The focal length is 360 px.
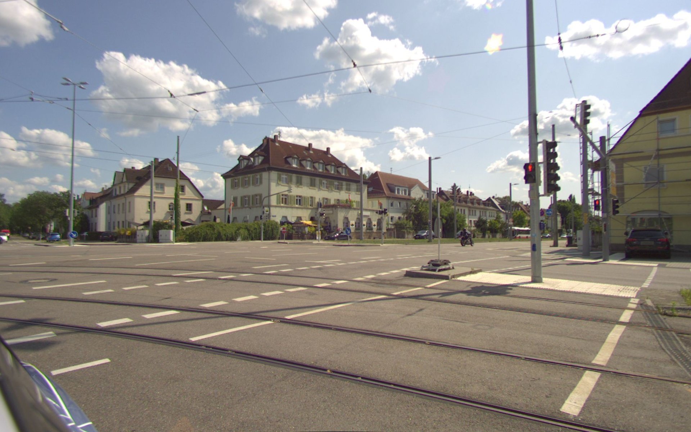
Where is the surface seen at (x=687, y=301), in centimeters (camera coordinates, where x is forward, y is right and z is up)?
(700, 676, -164)

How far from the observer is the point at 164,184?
58.8m

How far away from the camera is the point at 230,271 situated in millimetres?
11400

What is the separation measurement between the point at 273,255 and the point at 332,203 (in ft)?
142

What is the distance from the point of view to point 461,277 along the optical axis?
32.9 ft

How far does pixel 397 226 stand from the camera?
71.6m

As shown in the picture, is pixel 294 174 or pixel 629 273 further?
pixel 294 174

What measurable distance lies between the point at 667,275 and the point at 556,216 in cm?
2116

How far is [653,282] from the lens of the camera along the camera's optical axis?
10.2m

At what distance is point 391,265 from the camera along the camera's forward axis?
45.2 ft

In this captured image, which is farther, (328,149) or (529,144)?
(328,149)

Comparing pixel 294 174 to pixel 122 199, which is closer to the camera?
pixel 294 174

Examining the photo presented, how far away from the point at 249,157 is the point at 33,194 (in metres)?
56.7

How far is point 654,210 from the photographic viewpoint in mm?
23199

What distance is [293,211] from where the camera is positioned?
5473 centimetres

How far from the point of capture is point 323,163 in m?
60.8

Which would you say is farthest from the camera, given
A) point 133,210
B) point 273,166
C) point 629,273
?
point 133,210

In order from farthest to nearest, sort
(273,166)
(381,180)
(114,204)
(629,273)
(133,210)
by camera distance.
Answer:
(381,180) → (114,204) → (133,210) → (273,166) → (629,273)

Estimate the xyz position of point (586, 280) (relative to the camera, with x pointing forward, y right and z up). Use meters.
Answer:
(9.75, 6.70, -1.75)

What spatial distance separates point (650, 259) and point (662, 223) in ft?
20.1

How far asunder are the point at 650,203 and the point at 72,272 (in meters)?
30.8

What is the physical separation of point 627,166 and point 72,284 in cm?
3021

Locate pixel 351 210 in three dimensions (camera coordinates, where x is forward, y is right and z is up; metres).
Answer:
(57.55, 1.79, 0.76)
